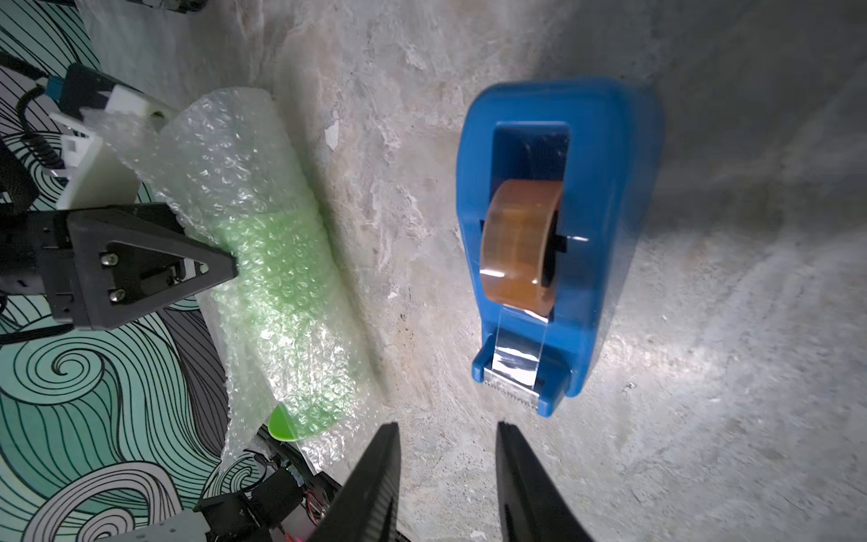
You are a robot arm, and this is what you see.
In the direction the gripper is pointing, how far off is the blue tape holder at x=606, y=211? The blue tape holder at x=606, y=211: 0.7 in.
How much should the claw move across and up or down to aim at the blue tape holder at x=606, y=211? Shift it 1.7 in to the right and 2.5 in up.
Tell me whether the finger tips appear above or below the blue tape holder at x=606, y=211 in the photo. In the photo, the finger tips are below the blue tape holder at x=606, y=211.
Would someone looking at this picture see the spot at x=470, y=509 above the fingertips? No.
